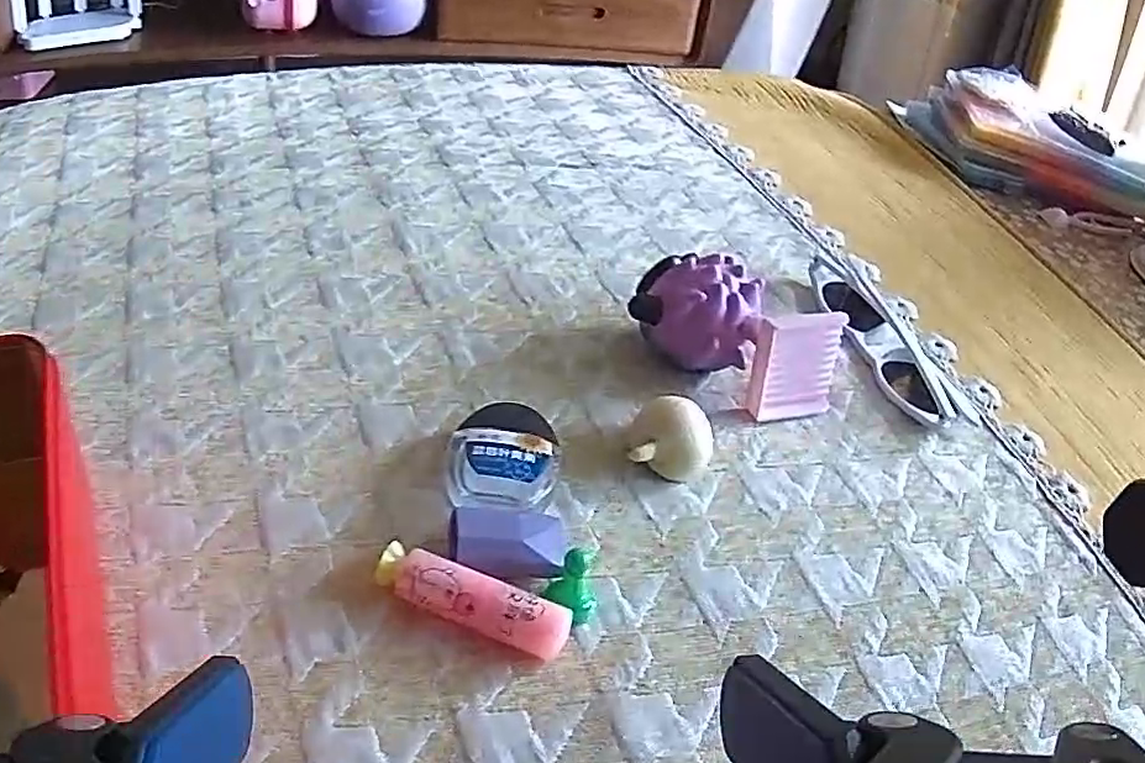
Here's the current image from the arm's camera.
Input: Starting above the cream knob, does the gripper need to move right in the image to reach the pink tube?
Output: No.
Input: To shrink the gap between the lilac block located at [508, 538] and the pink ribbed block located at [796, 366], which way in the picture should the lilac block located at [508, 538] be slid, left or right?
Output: Right.
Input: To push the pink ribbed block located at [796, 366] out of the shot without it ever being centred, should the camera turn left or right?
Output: Left.
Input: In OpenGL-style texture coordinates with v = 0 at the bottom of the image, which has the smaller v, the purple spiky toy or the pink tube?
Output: The pink tube.
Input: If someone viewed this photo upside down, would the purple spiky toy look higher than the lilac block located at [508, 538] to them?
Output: No.
